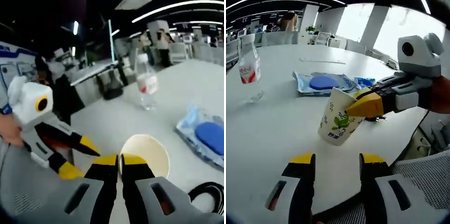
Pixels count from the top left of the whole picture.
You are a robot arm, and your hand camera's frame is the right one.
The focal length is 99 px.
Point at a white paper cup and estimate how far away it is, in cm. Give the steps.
Position in the image: (337, 123)
Edges: (323, 113), (359, 125)
Size in pixels = sqrt((359 - 323)^2 + (125 - 113)^2) = 38 px
True size: about 5.7 cm
Depth = focal length * true size / size in pixels = 99 * 5.7 / 38 = 14.9 cm
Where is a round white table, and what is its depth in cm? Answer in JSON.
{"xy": [255, 140], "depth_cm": 13.6}
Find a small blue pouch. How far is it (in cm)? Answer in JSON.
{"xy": [365, 81], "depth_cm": 41.5}
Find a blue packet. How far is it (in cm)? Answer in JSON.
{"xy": [323, 84], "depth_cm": 31.2}
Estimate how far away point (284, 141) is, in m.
0.16
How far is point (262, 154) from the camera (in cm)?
12.5
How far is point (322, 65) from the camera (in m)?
0.47
